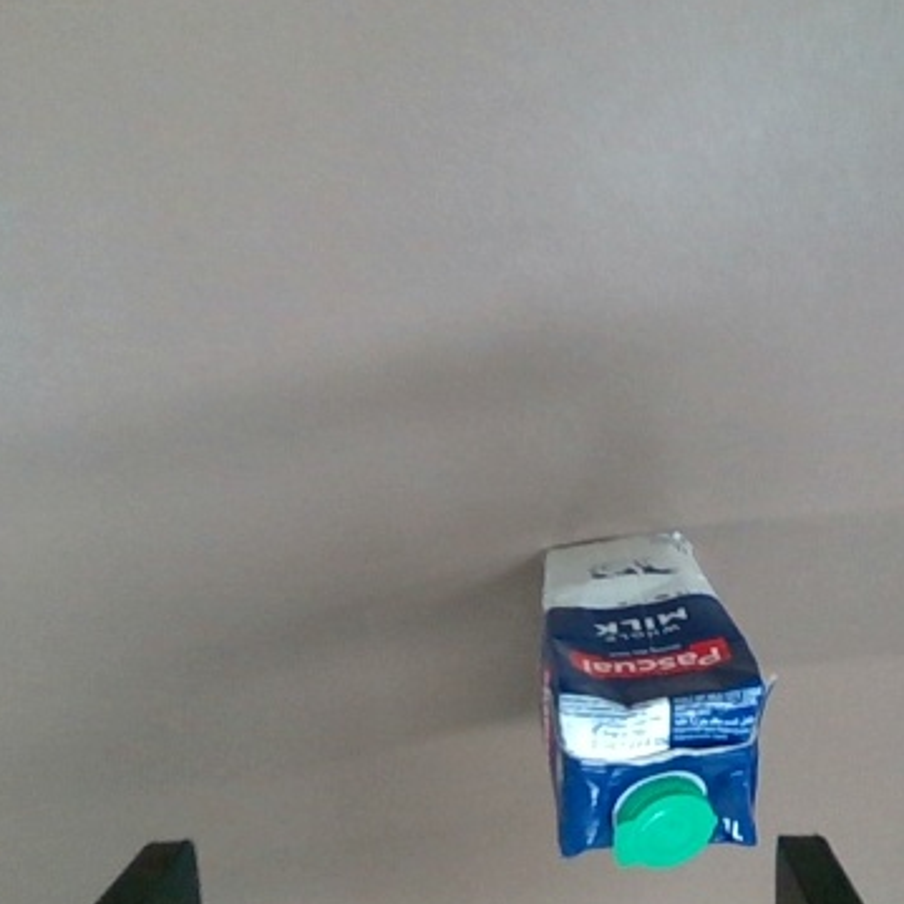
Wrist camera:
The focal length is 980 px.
What left-right shift would put the TCP in line with the green screw cap? No need to be exact.
Answer:
right 5 cm
The green screw cap — how far ahead of the fingertips along the approach axis? No need to be exact.
Answer:
15 cm
